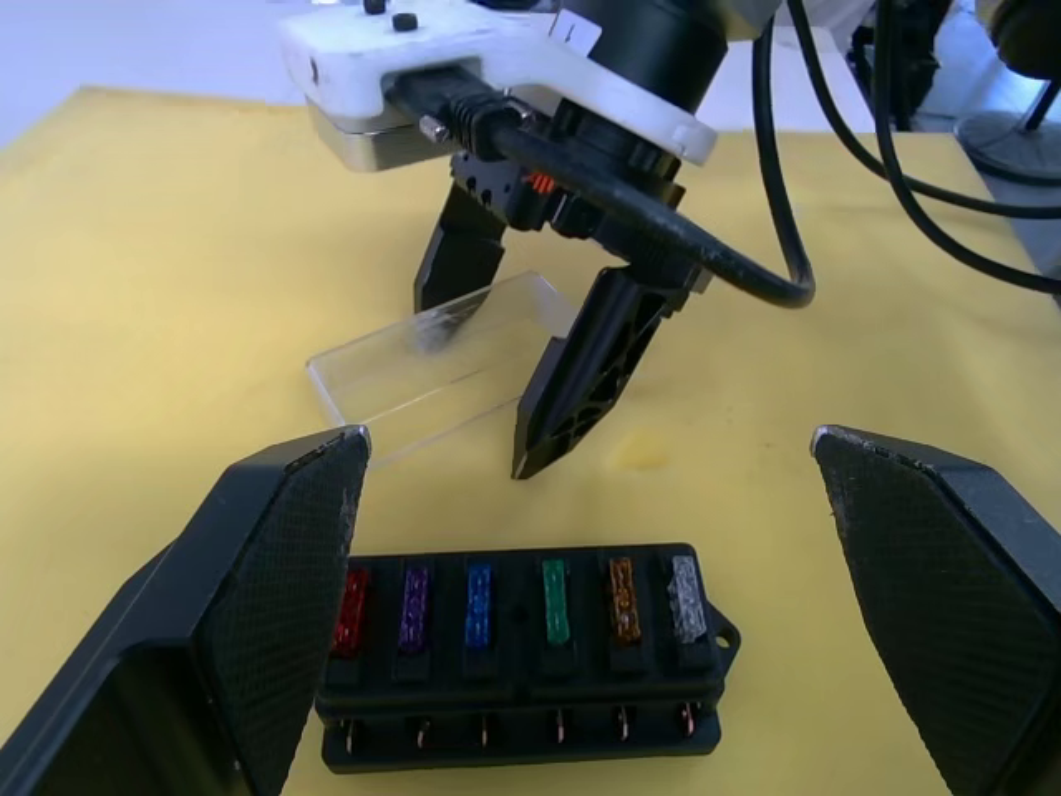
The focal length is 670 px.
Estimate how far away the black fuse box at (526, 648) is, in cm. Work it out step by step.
True size ~ 4.9 cm
Endpoints: (521, 549), (532, 759)
Size in the image = sqrt((532 - 521)**2 + (759 - 549)**2) = 210 px
Depth = focal length * true size / size in the image = 670 * 4.9 / 210 = 15.6 cm
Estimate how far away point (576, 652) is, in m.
0.15
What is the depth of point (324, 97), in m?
0.16
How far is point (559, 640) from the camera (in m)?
0.15
